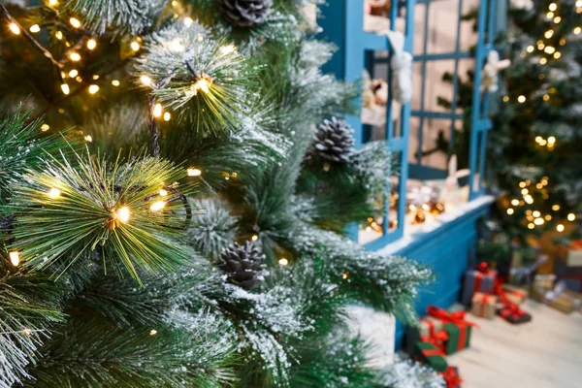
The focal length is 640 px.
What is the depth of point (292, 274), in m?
1.159
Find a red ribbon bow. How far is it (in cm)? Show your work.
Position in the image: (449, 316)
Opposite edges: (427, 309), (478, 326)
Size in pixels = √((478 - 427)² + (326 - 309)²) = 54 px
True size ≈ 18.3 cm
Depth = focal length × true size / size in pixels = 640 × 18.3 / 54 = 216.9 cm
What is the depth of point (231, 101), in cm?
101.4
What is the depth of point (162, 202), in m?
0.917
